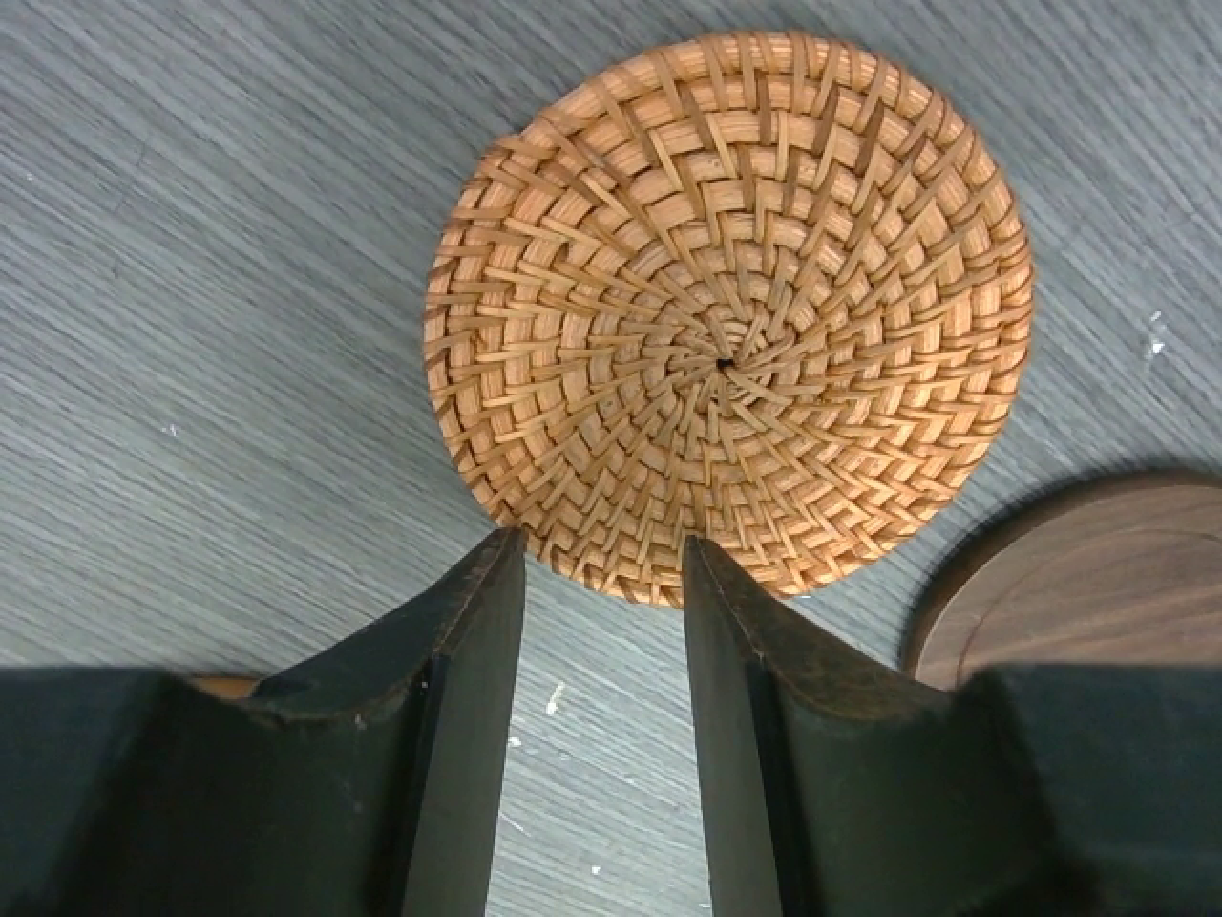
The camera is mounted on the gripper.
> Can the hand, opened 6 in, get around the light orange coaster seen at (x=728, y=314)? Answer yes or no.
Yes
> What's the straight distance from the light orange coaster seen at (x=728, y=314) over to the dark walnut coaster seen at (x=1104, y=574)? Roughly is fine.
Roughly 10 cm.
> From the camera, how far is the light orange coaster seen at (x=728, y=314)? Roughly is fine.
The light orange coaster seen at (x=728, y=314) sits about 13 cm away.
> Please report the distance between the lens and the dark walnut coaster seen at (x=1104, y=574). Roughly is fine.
Maybe 16 cm.
